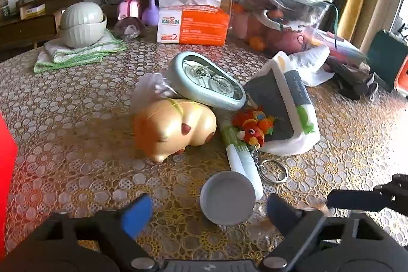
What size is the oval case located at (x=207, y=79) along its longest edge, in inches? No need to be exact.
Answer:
3 in
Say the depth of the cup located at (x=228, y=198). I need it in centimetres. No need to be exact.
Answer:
15 cm
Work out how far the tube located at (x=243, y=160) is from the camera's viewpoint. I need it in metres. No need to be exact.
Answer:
0.18 m
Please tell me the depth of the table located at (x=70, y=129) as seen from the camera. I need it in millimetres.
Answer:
204 mm
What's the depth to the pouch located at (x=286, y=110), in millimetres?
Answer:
206 mm
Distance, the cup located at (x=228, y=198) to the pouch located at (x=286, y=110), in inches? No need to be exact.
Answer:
4 in
